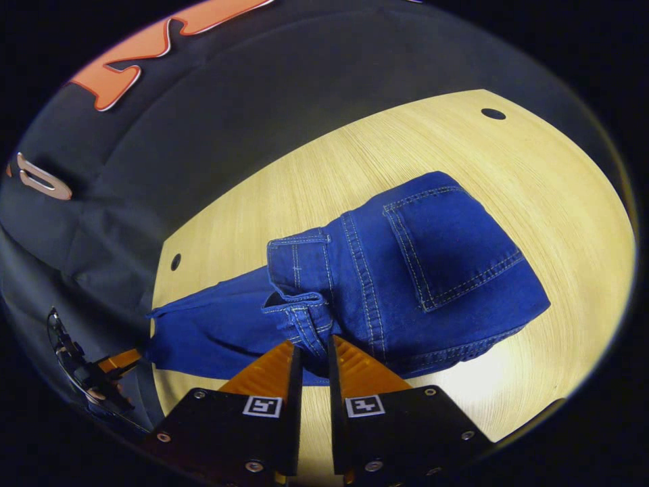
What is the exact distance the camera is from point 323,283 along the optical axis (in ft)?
0.657

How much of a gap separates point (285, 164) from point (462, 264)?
1.276ft

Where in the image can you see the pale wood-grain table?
(551,203)

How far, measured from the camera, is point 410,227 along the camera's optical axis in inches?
7.54

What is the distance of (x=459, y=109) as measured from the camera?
0.978 feet

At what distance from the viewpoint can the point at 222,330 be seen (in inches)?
10.62

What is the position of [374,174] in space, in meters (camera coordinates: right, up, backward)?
(0.075, 0.115, -0.302)

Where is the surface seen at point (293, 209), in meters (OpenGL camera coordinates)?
(-0.050, 0.062, -0.341)

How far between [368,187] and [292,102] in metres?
0.233

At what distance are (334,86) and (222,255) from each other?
0.417 meters

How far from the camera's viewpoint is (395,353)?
14.1cm

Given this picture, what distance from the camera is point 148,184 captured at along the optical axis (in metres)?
0.355

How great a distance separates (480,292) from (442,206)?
0.325ft

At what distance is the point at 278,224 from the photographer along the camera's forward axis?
0.340 m

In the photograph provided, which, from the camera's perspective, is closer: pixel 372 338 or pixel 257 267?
pixel 372 338

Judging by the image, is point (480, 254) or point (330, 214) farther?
point (330, 214)

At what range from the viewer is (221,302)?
0.299 m

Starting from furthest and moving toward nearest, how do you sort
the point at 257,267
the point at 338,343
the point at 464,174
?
the point at 257,267 → the point at 464,174 → the point at 338,343
